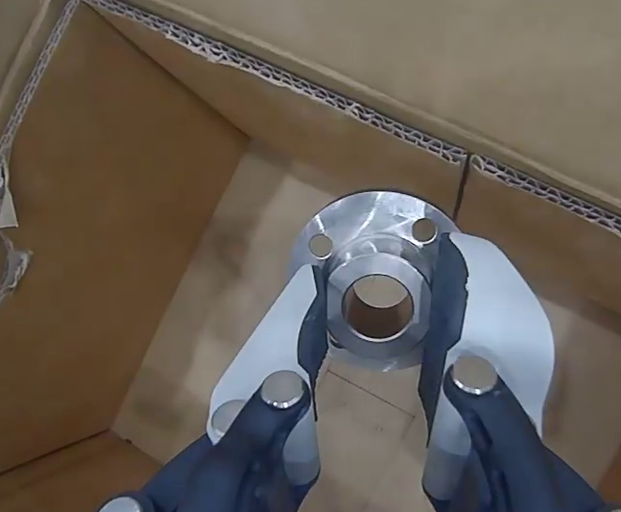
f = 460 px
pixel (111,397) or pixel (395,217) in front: pixel (395,217)
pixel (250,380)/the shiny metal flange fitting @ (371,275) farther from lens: shiny metal flange fitting @ (371,275)
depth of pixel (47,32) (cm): 17.2
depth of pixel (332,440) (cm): 28.6
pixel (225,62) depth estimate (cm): 15.4
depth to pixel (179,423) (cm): 31.6
